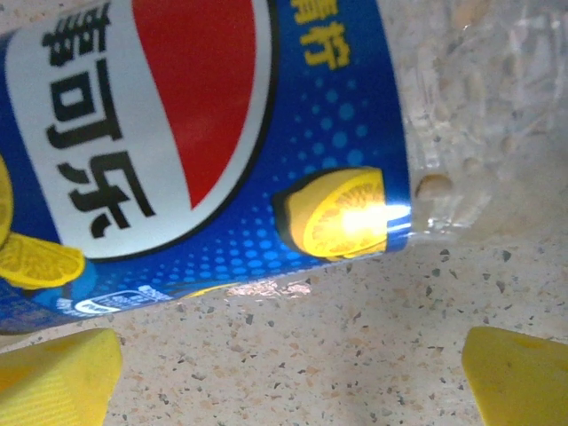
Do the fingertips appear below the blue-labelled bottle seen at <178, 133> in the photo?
Yes.

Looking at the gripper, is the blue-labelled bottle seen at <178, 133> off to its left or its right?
Left.

